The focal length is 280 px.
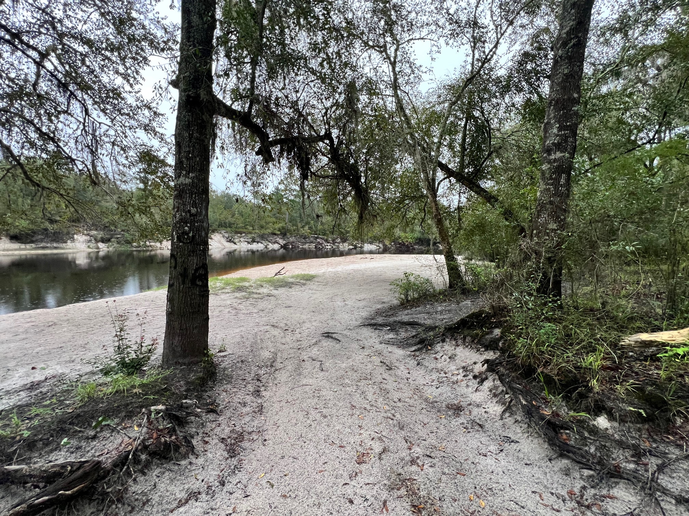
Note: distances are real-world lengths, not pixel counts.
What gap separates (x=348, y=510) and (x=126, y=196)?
21.5ft

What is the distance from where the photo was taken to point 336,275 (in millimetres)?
15328

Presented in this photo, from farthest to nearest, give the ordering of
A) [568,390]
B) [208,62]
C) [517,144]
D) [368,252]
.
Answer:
[368,252], [517,144], [208,62], [568,390]

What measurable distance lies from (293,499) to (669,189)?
464 cm

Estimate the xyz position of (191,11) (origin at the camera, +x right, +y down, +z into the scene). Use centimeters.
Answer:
(-178, -287, 329)

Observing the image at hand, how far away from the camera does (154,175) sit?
576 centimetres

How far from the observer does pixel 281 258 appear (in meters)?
33.4

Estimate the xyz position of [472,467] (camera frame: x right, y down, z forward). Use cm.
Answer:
(104, 171, 231)

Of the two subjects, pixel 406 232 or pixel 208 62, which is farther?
pixel 406 232

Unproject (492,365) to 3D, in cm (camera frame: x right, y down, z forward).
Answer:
(176, 127, 335)

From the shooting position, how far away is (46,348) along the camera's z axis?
5.10m

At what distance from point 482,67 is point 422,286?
6.60 meters

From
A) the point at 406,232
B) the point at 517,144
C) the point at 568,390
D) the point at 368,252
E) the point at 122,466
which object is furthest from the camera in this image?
the point at 368,252

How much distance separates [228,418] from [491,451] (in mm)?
2517

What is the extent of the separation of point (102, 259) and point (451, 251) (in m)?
35.8

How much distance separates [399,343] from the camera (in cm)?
508

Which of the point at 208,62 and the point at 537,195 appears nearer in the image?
the point at 208,62

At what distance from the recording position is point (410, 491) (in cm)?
210

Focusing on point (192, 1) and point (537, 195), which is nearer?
point (192, 1)

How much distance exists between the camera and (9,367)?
421 cm

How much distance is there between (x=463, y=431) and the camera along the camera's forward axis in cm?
274

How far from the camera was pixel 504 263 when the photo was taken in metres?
5.81

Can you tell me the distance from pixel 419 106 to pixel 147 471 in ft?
37.7
